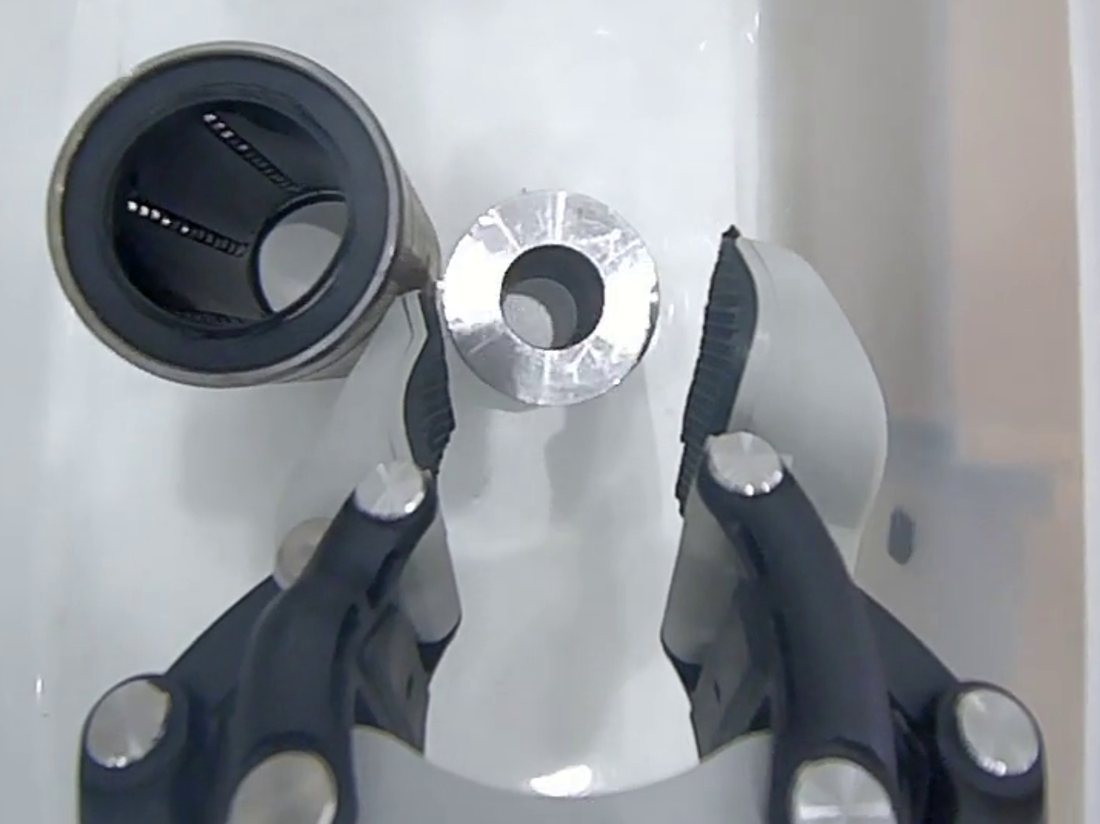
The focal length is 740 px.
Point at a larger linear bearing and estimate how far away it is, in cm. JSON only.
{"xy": [230, 234], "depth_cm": 14.2}
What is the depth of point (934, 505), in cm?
12.2
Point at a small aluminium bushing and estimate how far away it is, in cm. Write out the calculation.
Location: (554, 317)
Edge pixels: (474, 222), (629, 376)
Span in the image = √((629 - 474)² + (376 - 222)²) = 218 px
Real span ≈ 3.8 cm
Distance = focal length · real span / span in the image = 740 · 3.8 / 218 = 12.9 cm
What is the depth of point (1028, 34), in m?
0.102
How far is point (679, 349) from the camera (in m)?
0.186
